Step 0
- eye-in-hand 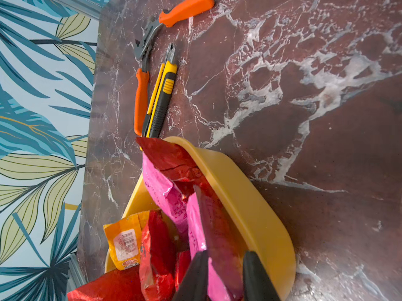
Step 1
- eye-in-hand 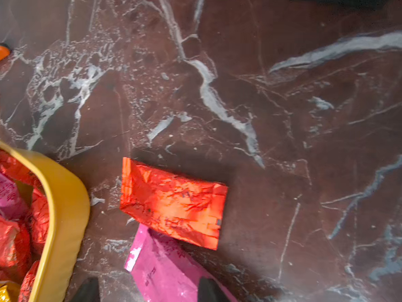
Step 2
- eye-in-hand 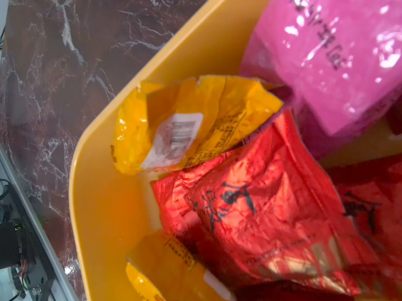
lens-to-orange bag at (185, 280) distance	11.1 cm
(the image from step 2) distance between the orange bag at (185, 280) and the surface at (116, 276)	10.1 cm
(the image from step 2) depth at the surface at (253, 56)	10.9 cm
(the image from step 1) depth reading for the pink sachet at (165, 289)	18.6 cm
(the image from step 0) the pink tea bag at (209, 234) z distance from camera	11.3 cm
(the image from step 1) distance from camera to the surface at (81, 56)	26.9 cm
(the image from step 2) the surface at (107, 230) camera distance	19.9 cm
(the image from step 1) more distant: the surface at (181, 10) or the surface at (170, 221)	The surface at (181, 10)
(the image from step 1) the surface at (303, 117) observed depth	20.1 cm
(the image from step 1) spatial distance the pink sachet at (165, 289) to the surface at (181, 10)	24.3 cm
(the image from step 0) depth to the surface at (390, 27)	11.4 cm
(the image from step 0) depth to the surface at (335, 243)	13.3 cm
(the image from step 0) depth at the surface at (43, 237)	65.9 cm
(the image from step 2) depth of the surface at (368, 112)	7.6 cm
